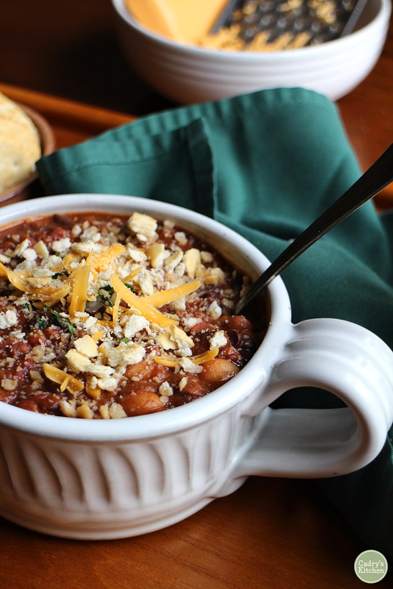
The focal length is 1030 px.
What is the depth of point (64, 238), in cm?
43.0
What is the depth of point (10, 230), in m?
0.43
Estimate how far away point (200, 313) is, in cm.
39.9
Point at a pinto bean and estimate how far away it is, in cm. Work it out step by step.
Position in the image: (141, 404)
Opposite edges: (121, 404), (162, 403)
Span in pixels = √((162 − 121)² + (404 − 403)²) = 41 px
Real span ≈ 1.4 cm
Depth = focal length × real span / span in pixels = 1030 × 1.4 / 41 = 35.2 cm
